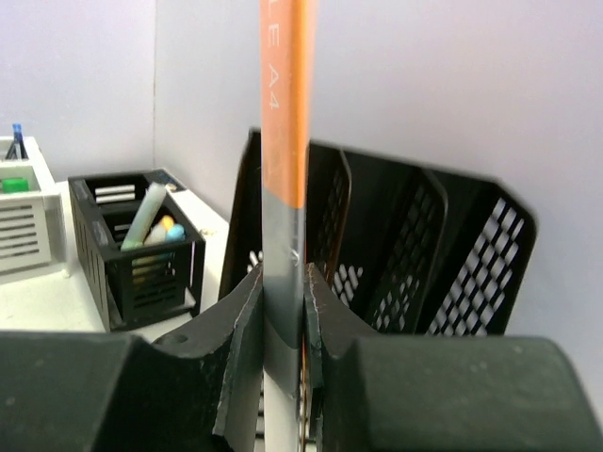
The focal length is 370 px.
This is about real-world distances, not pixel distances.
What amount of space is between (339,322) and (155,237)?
0.361 meters

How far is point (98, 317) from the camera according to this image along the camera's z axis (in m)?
0.456

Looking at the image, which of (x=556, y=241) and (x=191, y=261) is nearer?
(x=556, y=241)

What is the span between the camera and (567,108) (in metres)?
0.311

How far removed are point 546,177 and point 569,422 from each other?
371 mm

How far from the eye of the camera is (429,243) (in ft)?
1.093

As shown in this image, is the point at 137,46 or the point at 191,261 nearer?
the point at 191,261

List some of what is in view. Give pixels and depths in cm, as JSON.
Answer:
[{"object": "rack", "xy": [415, 254], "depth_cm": 35.1}]

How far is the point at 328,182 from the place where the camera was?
0.342 metres

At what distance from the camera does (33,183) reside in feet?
1.568

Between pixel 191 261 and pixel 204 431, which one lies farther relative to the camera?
pixel 191 261

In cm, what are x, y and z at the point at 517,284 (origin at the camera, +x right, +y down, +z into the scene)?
(19.8, 4.9, 33.5)

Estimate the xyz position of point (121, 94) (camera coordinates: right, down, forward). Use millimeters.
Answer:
(-360, -273, 729)

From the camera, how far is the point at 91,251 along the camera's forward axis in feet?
1.353

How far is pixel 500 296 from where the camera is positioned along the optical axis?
35.3 cm

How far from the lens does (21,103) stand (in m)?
0.625

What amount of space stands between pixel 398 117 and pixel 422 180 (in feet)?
0.375

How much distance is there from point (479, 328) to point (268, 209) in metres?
0.348
